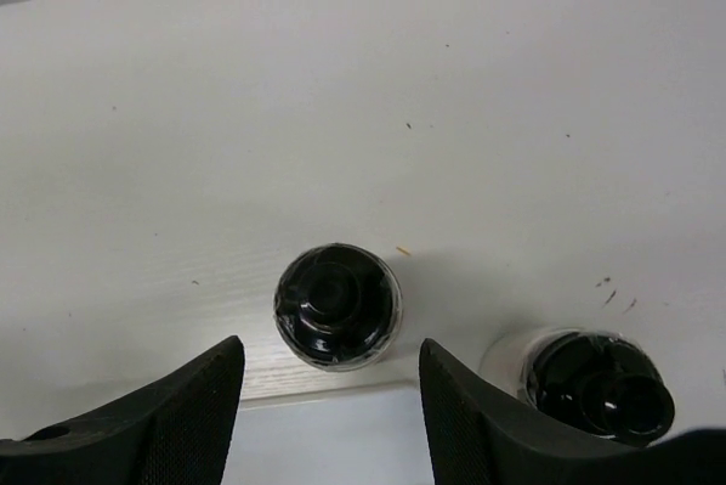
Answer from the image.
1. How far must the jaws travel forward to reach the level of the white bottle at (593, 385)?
Approximately 10 millimetres
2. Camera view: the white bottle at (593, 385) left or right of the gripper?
Right
